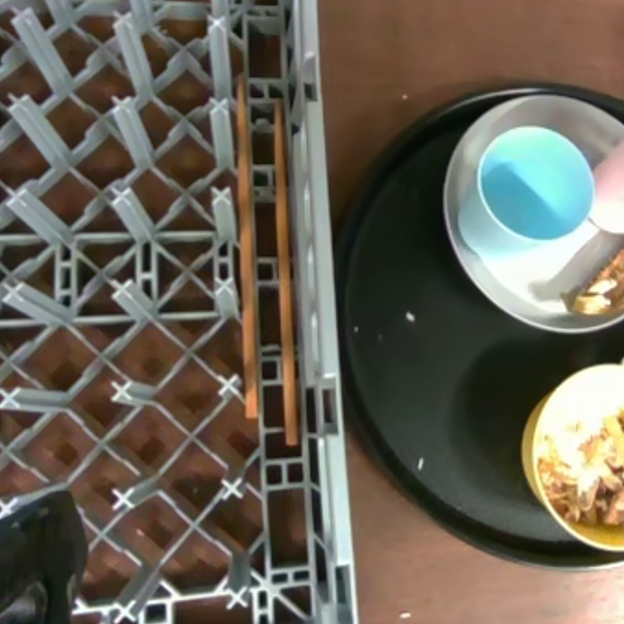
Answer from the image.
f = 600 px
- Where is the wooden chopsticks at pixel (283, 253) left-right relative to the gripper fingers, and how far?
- Left 66 mm
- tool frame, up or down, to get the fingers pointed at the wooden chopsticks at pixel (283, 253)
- Down
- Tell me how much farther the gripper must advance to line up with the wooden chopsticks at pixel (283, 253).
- 310 mm
